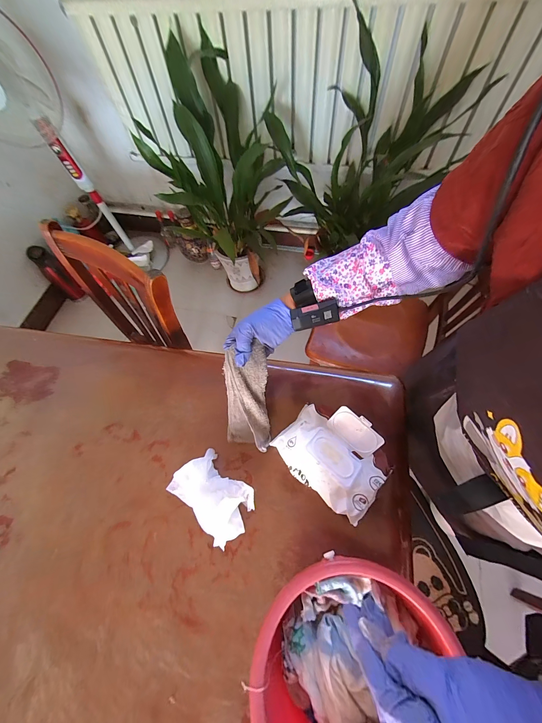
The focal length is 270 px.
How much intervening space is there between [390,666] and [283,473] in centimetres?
31.7

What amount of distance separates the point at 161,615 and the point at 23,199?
1.794m

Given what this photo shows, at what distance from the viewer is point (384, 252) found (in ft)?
1.204

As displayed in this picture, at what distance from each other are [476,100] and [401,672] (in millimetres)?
1344

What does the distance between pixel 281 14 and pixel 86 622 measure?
1.344m

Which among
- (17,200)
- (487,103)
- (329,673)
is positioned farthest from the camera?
(17,200)

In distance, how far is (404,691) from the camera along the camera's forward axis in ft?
0.644

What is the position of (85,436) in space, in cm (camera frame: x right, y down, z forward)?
(-38.3, 15.6, 56.8)

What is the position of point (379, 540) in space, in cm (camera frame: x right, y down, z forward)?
(21.0, 34.6, 53.1)

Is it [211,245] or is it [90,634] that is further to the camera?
[211,245]

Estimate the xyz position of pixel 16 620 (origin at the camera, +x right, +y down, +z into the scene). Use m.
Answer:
(-0.411, 0.418, 0.443)

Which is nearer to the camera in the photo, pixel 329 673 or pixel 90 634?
pixel 329 673

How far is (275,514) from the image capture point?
1.590 feet

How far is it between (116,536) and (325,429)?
41.6 cm

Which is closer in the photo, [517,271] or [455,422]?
[517,271]

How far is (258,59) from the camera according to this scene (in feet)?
2.658

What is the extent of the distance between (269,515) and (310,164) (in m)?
1.295

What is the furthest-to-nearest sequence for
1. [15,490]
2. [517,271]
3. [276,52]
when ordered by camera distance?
[276,52], [15,490], [517,271]

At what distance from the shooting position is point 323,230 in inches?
49.86

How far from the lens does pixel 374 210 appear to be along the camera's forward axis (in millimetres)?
1145

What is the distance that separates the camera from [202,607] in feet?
1.434

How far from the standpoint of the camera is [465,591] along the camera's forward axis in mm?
665

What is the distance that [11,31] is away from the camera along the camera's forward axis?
2.640 feet
